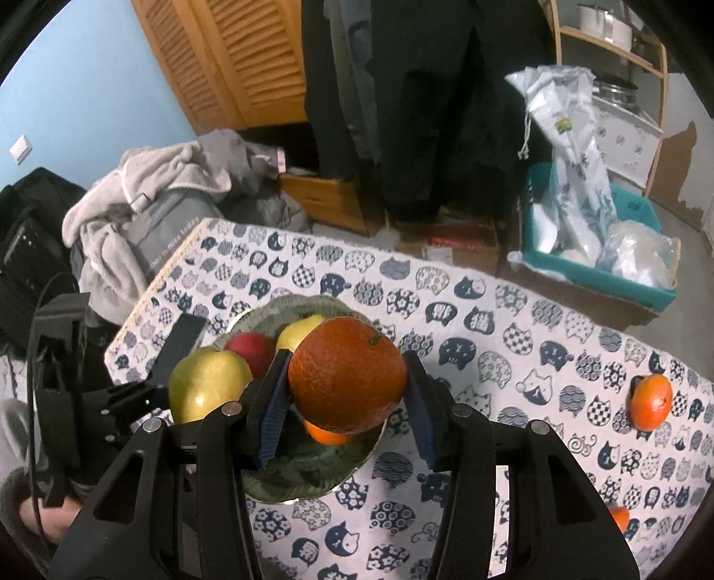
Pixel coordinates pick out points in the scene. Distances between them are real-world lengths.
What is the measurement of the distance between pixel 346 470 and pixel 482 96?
1.874ft

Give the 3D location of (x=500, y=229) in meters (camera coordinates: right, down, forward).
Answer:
(0.397, -0.151, 0.616)

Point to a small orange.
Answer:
(328,435)

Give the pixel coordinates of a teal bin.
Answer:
(594,272)

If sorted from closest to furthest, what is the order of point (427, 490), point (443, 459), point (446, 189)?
point (443, 459) < point (427, 490) < point (446, 189)

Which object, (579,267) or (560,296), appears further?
(560,296)

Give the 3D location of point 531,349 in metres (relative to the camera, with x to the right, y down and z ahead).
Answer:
(0.209, 0.068, 0.253)

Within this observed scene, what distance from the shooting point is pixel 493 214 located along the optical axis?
1.957ft

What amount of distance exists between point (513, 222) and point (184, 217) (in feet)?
2.340

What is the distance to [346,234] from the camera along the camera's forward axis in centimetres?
95.5

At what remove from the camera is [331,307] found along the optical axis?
356mm

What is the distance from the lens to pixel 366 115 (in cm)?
44.2

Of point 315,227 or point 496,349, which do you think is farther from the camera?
point 315,227

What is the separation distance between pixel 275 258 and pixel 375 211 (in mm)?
520

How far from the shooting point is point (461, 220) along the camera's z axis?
0.708 metres

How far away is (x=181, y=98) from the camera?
30.43 inches

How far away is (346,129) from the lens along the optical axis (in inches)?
20.02

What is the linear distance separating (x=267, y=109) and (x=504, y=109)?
2.083 ft

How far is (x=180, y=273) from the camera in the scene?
486 mm
